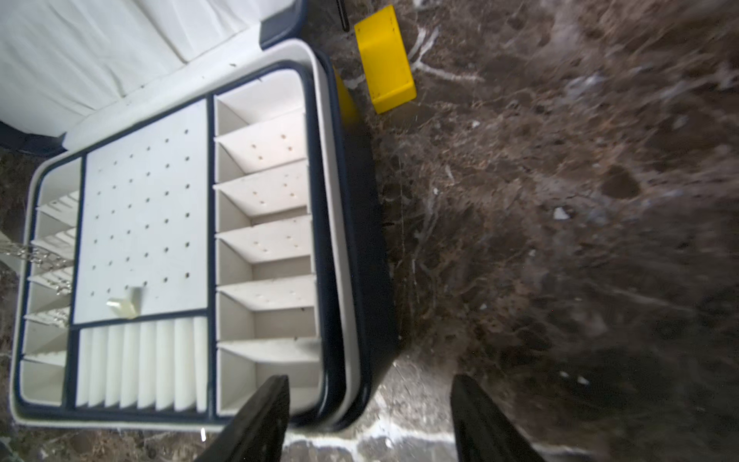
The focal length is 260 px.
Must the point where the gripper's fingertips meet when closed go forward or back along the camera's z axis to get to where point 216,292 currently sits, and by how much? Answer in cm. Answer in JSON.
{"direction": "forward", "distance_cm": 1.9}

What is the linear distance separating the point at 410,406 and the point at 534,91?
7.33 inches

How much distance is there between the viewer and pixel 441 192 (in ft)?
0.53

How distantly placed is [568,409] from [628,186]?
109 mm

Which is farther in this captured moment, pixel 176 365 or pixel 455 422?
pixel 176 365

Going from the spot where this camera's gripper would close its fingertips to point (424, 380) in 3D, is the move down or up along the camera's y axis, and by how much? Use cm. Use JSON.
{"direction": "down", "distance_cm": 2.7}

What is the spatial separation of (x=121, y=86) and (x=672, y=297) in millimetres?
314

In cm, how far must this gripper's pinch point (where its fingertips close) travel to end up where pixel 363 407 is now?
0.7

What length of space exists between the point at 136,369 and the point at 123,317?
0.084 ft

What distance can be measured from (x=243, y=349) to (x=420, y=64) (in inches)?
7.46

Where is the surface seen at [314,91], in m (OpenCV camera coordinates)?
(-0.022, -0.059, 0.112)

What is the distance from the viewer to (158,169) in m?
0.14

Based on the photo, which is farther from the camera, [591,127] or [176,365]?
[591,127]

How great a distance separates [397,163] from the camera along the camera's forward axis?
0.565 ft

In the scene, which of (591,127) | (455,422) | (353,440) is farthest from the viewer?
(353,440)

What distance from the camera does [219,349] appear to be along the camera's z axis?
11.3 centimetres

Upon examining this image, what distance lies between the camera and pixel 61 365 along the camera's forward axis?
161 millimetres

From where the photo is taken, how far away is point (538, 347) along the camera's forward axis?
0.14 metres

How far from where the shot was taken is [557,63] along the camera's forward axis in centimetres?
14.8

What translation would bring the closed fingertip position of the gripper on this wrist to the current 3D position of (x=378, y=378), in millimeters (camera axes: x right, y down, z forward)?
(5, 3, 10)

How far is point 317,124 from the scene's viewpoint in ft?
0.35

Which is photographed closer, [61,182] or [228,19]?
[228,19]

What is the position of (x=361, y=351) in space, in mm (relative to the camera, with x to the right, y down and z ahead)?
(-1, 38, 94)

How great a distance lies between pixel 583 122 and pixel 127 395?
0.27 m

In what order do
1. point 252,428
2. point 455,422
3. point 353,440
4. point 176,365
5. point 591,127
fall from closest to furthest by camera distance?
point 252,428 → point 455,422 → point 176,365 → point 591,127 → point 353,440

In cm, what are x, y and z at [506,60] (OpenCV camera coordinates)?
(8.6, -10.1, 15.8)

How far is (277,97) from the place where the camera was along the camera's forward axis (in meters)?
0.13
